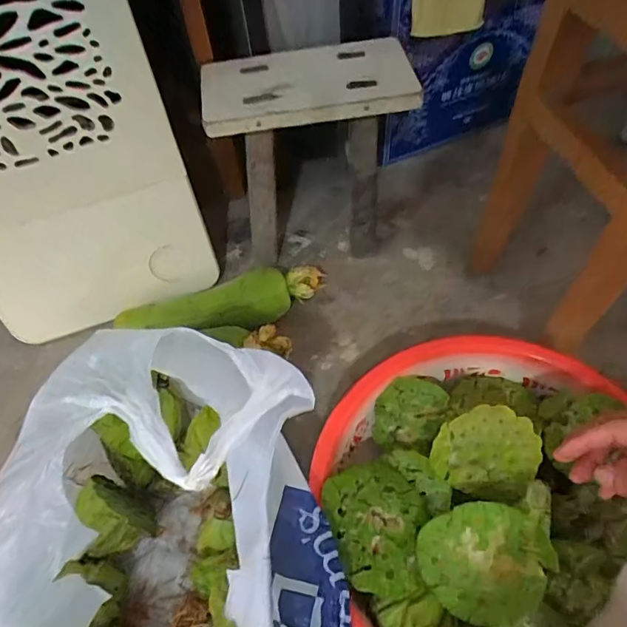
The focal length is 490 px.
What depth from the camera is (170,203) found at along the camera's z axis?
616 mm

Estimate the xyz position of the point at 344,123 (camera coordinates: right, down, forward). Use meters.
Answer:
(0.036, -0.222, 0.568)

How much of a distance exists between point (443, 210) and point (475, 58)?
0.747ft

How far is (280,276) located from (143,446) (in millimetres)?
349

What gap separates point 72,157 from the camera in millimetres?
550

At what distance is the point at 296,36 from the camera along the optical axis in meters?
0.69

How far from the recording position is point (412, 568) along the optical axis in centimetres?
43.0

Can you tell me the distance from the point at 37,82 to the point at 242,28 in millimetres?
251

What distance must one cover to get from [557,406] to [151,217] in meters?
0.52

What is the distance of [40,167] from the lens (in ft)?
1.80

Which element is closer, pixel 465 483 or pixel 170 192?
pixel 465 483

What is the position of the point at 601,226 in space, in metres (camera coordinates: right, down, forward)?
(0.476, -0.144, 0.804)

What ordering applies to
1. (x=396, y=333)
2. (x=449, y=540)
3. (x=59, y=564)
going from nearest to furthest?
(x=59, y=564) < (x=449, y=540) < (x=396, y=333)

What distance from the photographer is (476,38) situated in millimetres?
695

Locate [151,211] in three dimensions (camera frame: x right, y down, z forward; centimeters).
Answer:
(-20.5, -13.0, 61.6)

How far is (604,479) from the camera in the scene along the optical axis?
1.203 ft

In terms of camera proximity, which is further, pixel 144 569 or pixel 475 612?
pixel 144 569

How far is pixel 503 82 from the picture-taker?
81.3cm

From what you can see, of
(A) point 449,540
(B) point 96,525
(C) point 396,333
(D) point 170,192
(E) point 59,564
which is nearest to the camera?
(E) point 59,564

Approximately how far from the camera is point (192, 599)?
48.6 centimetres

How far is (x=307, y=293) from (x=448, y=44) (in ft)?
1.22

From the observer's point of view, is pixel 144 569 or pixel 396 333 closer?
pixel 144 569

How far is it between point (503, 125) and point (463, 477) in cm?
68.4
